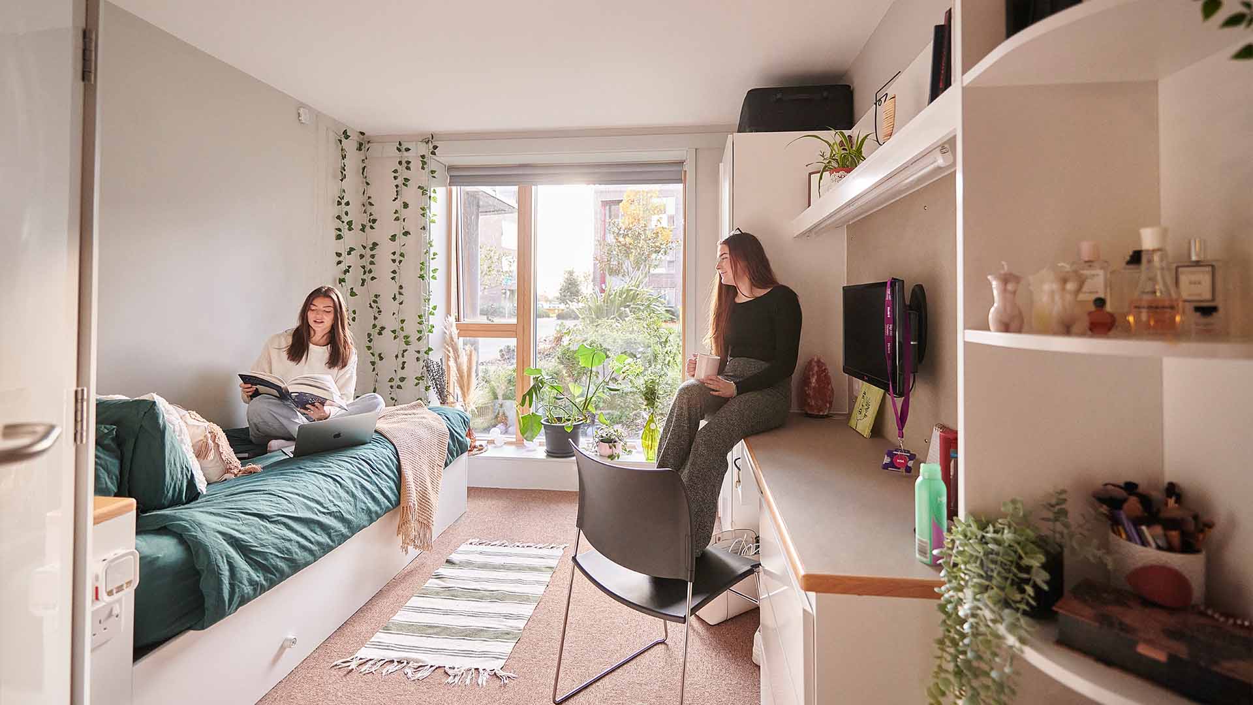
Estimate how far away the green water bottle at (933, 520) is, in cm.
103.7
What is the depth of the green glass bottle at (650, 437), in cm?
380.5
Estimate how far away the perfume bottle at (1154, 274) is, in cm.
71.5
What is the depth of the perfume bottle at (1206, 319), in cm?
69.6
